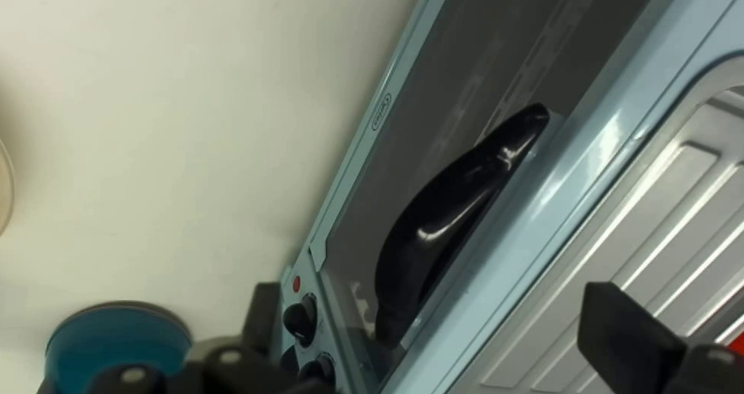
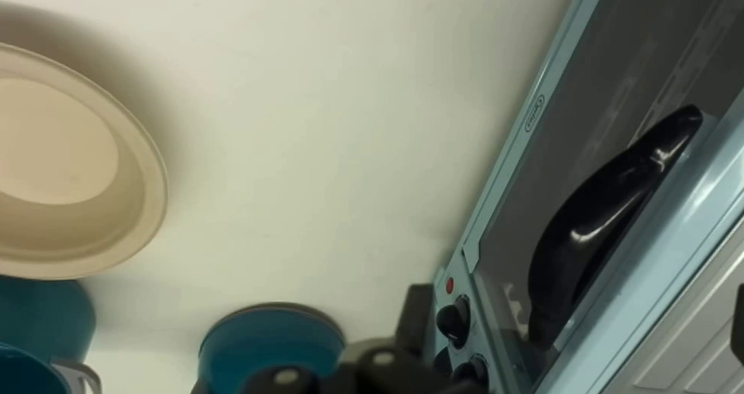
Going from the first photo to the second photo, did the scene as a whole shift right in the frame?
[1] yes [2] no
[1] yes
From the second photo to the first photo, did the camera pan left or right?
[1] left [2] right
[2] right
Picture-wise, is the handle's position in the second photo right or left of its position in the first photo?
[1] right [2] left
[1] right
